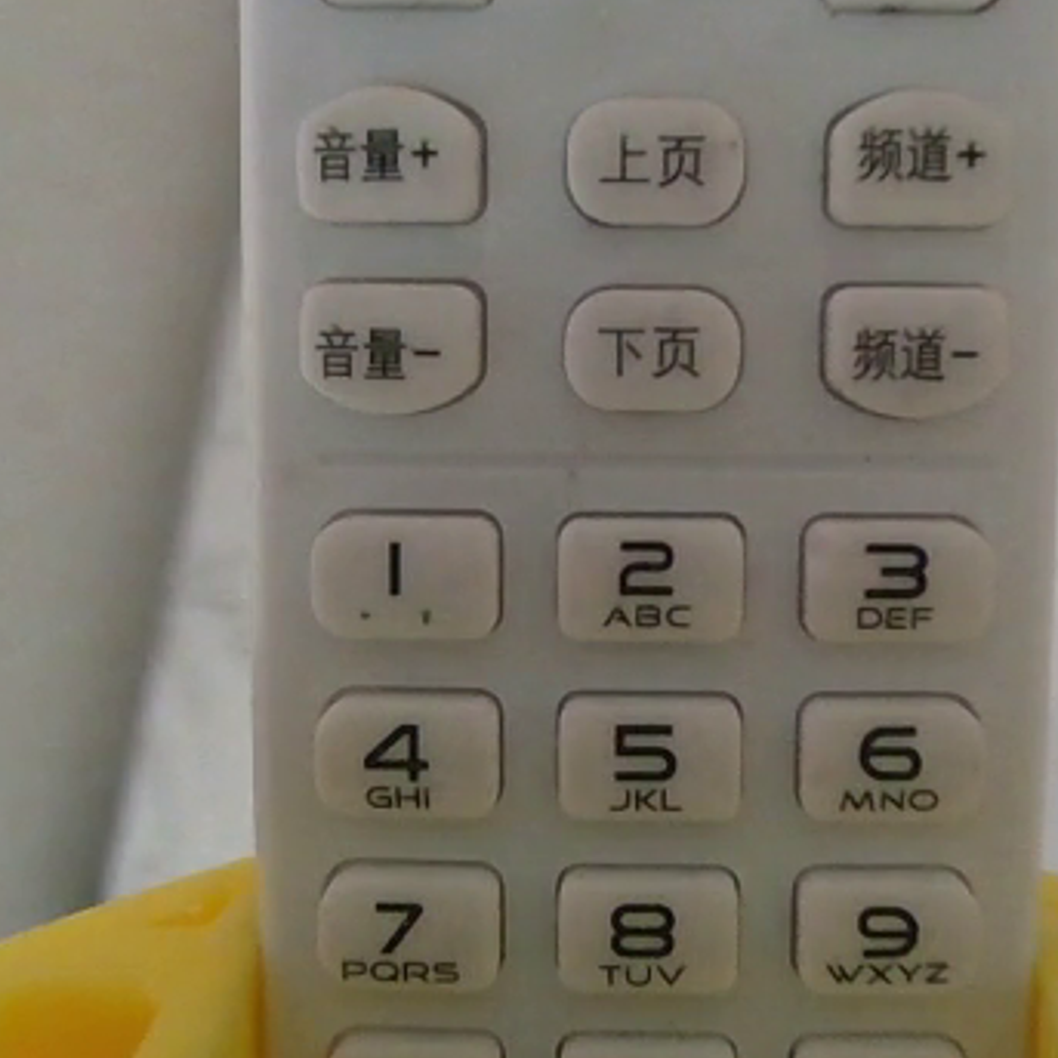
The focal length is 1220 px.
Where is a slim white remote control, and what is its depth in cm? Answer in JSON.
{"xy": [658, 20], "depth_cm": 6.7}
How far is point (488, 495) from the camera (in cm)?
7.0
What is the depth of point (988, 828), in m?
0.07
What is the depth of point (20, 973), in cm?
7.2
